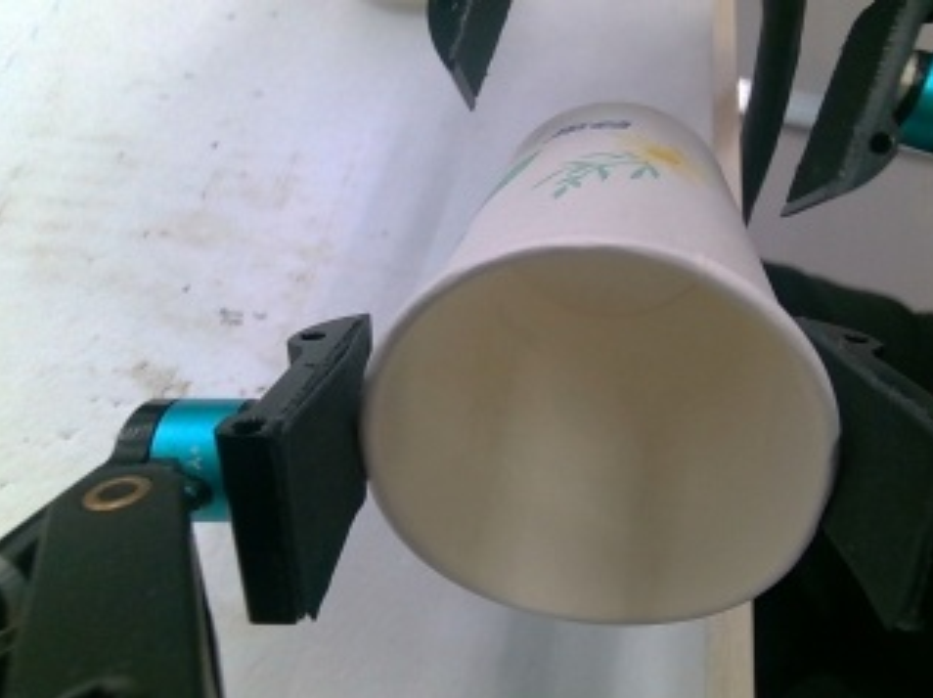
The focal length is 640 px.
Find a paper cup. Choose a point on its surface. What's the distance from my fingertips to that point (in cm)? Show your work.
Where the fingertips would meet: at (574, 393), depth ~ 11.4 cm
Paper cup: at (602, 417), depth ~ 12.1 cm
Forward = object depth - fingertip depth = 12.1 - 11.4 = 0.7 cm
Right of the fingertips ~ 0.6 cm
Down from the fingertips ~ 0.5 cm
Straight-line distance = sqrt(forward**2 + right**2 + down**2) = sqrt(0.7**2 + 0.6**2 + 0.5**2) = 1.0 cm
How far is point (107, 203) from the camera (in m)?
0.24
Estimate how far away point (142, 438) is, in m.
0.08
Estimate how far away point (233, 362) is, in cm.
20.8
